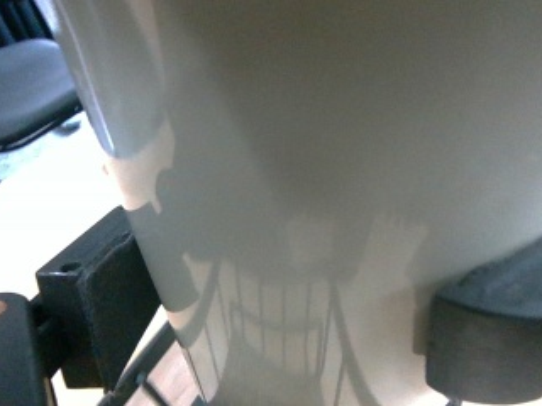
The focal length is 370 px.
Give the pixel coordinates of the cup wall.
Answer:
(371, 170)

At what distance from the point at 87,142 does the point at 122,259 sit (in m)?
0.34

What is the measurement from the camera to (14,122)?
73.3cm

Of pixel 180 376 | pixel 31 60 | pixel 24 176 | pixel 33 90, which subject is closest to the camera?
pixel 180 376

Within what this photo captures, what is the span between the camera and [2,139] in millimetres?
722

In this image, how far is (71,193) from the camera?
1.062ft

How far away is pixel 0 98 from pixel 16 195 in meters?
0.61

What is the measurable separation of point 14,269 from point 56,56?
2.769ft

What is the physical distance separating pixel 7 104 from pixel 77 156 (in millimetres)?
563

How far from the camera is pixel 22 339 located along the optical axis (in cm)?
5.9

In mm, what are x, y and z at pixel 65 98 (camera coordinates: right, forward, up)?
(-431, 792, 219)

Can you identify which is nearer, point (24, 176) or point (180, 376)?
point (180, 376)

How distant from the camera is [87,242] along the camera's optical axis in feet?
0.25

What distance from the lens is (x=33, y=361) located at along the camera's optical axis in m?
0.06

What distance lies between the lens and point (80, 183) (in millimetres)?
332

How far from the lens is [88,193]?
0.32m

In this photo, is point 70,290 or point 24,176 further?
point 24,176

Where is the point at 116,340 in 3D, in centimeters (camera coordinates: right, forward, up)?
(-3.1, 7.6, -2.8)
